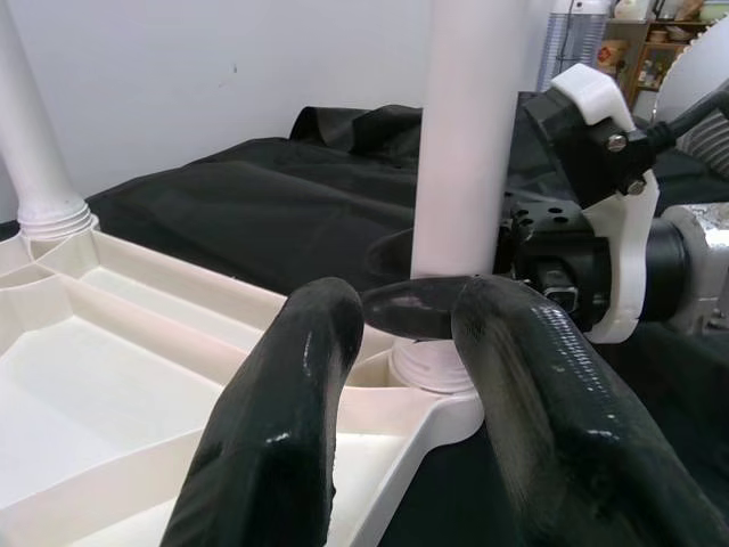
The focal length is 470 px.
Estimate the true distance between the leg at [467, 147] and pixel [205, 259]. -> 0.246 metres
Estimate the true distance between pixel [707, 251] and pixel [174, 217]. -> 0.392 metres
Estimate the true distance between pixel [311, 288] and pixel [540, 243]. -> 0.137 metres
